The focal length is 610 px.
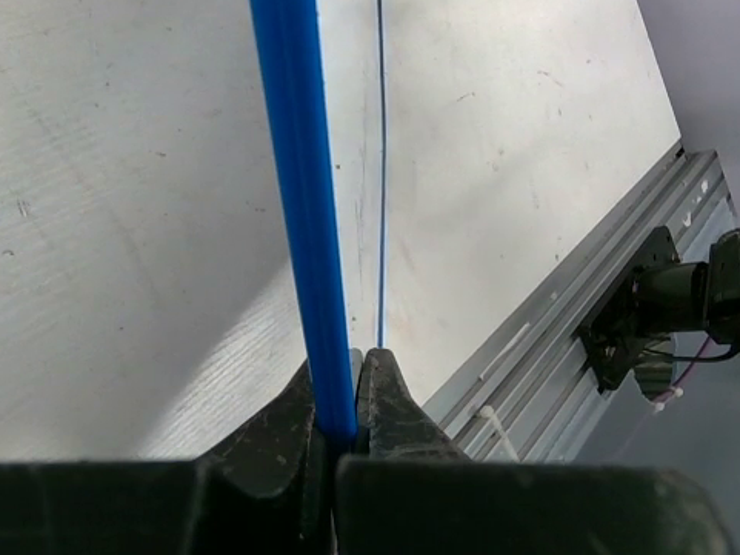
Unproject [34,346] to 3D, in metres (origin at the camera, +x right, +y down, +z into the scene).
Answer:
(-0.136, 0.028, 0.245)

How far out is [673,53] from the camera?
70.3 centimetres

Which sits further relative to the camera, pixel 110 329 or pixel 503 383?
pixel 503 383

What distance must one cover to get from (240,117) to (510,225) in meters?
0.228

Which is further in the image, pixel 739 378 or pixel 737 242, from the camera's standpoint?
pixel 739 378

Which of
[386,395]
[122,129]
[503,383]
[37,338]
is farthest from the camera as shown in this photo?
[503,383]

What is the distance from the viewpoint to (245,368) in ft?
0.999

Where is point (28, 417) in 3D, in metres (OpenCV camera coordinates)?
(-0.137, 0.056, 0.240)

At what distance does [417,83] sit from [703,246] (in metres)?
0.464

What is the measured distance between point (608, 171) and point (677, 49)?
249 mm

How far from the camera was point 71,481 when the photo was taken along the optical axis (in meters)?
0.035

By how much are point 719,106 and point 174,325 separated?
693mm

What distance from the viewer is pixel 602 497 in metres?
0.033

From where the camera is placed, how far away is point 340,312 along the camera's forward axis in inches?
3.10

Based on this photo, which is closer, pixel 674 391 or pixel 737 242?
pixel 737 242

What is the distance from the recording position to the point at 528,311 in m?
0.464

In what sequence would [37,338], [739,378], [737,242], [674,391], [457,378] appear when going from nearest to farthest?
[37,338], [457,378], [737,242], [674,391], [739,378]

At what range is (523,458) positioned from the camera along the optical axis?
44.3cm

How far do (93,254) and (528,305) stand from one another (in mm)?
316

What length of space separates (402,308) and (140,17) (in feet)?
0.697

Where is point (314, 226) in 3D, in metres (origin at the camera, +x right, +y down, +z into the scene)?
(-0.006, -0.006, 0.069)

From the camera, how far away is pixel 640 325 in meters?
0.552

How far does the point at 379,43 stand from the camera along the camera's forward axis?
0.391 metres
